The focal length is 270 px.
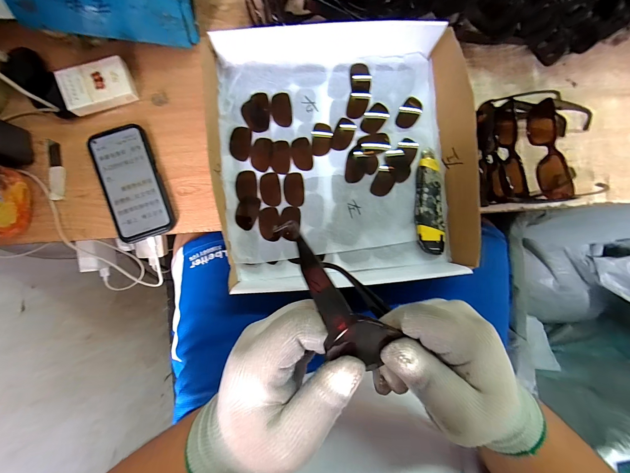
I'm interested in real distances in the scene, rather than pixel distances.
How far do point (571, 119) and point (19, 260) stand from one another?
100.4 centimetres

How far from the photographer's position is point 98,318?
66.5 cm

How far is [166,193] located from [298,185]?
20.0cm

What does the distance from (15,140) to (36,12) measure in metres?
0.18

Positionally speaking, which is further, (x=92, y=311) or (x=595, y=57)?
(x=92, y=311)

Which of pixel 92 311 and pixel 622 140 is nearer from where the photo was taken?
pixel 622 140

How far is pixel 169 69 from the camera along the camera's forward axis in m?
0.42

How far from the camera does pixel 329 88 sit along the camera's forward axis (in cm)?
41.9

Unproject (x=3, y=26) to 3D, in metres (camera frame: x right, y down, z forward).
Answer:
(-0.459, -0.309, 0.401)

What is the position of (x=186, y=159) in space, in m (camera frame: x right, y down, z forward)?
(-0.199, -0.120, 0.424)

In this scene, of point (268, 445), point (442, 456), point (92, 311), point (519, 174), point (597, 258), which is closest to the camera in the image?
point (268, 445)

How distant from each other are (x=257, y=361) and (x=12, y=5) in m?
0.48

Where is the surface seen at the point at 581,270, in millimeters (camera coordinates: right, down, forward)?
(815, 105, 833)

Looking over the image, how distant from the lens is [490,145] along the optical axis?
0.41 metres

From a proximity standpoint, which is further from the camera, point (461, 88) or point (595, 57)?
point (595, 57)

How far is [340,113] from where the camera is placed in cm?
41.9

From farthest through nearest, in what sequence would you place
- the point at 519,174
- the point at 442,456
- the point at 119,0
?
the point at 519,174 → the point at 119,0 → the point at 442,456

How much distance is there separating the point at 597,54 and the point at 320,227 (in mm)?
544

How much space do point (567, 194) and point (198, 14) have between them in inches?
23.36

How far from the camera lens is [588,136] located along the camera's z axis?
0.45 m

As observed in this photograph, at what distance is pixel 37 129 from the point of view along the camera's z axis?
1.332 ft

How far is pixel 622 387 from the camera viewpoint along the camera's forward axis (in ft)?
2.14

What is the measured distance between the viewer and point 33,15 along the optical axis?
0.32 meters
